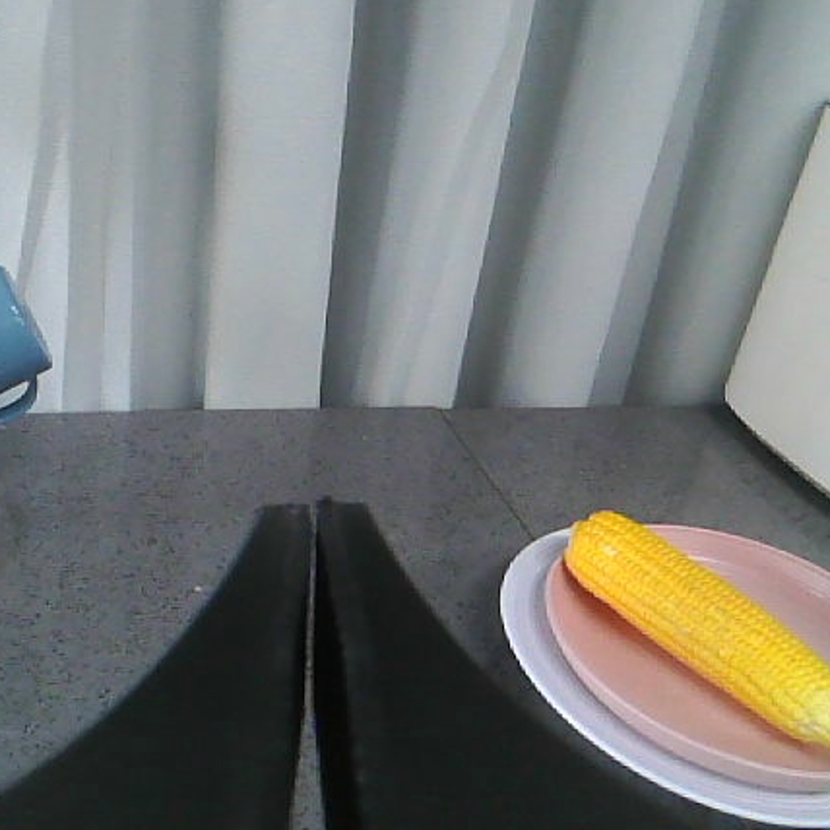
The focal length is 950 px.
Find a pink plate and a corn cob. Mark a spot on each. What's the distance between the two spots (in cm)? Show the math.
Pink plate: pixel (633, 675), depth: about 51.2 cm
Corn cob: pixel (668, 596), depth: about 51.7 cm
Offset in the image plane: about 4.6 cm
Depth offset = 51.7 - 51.2 = 0.5 cm
Straight-line distance = sqrt(offset in the image plane^2 + depth offset^2) = sqrt(4.6^2 + 0.5^2) = 4.6 cm
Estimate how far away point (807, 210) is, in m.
0.78
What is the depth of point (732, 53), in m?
0.77
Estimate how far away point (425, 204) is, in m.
0.72
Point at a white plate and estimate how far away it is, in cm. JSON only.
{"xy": [563, 699], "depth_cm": 46.9}
